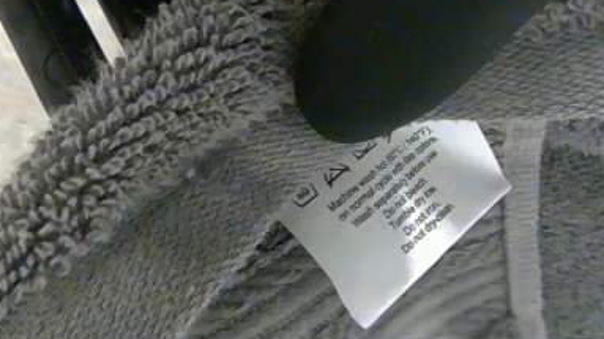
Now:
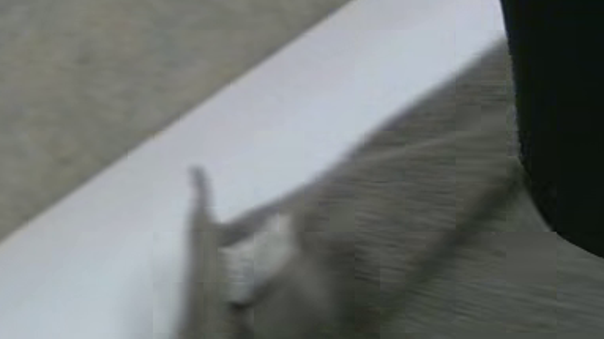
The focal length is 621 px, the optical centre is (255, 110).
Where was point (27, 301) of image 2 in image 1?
out of view
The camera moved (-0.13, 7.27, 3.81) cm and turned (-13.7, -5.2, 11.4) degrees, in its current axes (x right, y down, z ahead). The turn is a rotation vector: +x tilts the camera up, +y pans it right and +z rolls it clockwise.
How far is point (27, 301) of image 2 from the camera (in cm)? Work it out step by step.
In image 1: out of view, so can't triangulate
Estimated depth ~ 44.9 cm
